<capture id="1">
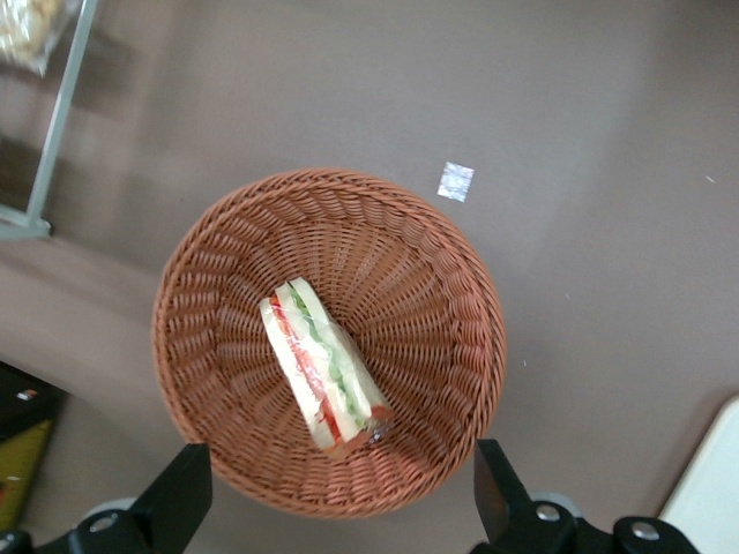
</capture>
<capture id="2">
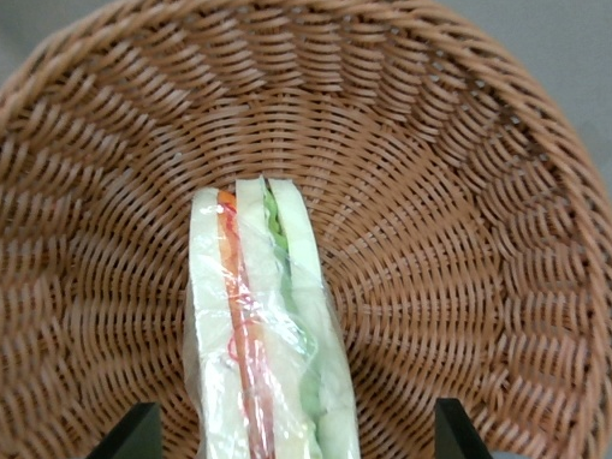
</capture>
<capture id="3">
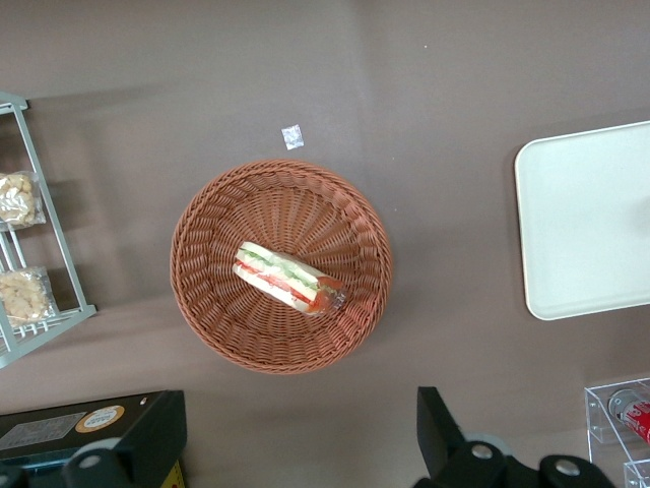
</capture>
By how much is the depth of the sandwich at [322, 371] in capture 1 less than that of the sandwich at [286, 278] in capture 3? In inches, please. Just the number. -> 6.1
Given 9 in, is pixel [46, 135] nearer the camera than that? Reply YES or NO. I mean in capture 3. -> NO
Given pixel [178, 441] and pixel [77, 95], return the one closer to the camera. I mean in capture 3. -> pixel [178, 441]
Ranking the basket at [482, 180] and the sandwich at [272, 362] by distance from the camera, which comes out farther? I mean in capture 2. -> basket
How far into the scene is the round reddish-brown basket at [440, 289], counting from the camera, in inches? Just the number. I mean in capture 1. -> 15.8
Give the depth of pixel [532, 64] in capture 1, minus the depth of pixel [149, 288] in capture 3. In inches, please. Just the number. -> -8.1
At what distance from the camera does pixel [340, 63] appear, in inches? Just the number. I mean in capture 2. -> 8.5
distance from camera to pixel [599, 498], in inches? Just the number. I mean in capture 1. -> 16.5
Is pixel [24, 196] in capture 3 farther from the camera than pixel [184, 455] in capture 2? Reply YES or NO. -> YES
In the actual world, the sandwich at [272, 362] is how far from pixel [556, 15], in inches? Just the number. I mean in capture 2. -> 9.2
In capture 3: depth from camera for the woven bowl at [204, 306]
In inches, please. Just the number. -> 22.0
